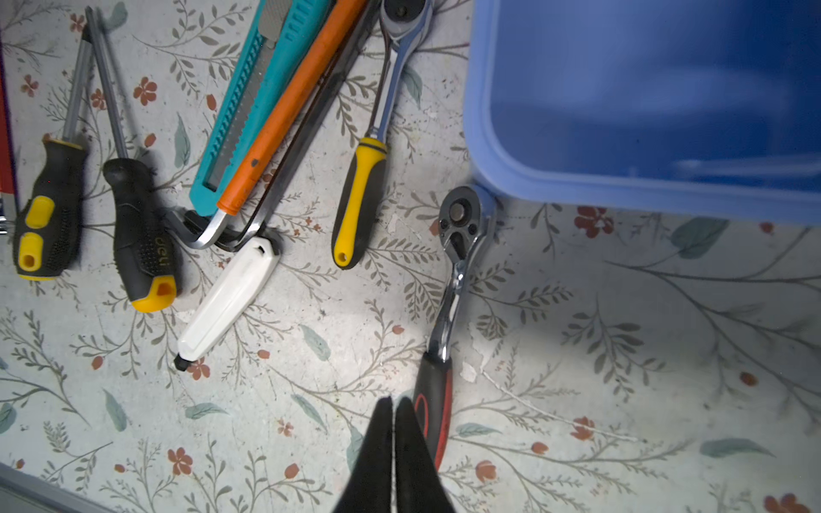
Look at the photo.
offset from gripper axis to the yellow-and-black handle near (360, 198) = left by 0.02 meters, up by 0.04 meters
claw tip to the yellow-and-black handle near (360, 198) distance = 0.10 meters
